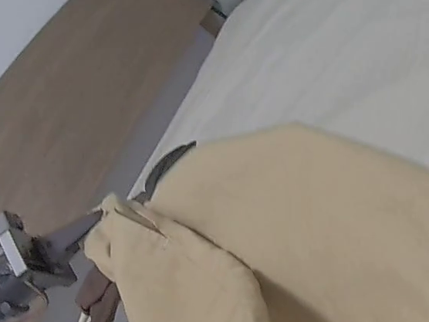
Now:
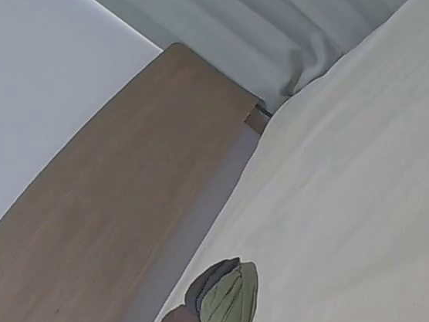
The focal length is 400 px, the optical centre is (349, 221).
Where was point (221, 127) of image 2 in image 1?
[175, 29]
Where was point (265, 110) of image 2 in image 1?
[221, 12]
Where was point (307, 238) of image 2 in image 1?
[258, 114]
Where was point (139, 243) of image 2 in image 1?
[98, 145]
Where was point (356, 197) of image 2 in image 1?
[303, 71]
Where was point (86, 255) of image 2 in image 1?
[46, 159]
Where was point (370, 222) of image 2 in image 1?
[314, 89]
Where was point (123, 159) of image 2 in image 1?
[79, 63]
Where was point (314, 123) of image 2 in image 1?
[268, 17]
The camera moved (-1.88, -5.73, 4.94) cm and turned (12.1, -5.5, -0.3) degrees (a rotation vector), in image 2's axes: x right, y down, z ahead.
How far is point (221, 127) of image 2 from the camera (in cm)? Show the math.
In image 1: (175, 29)
Lens distortion: too large to triangulate
Estimated depth: about 132.9 cm
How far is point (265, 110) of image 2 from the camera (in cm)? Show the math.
In image 1: (221, 12)
Lens distortion: too large to triangulate
Estimated depth: about 148.8 cm
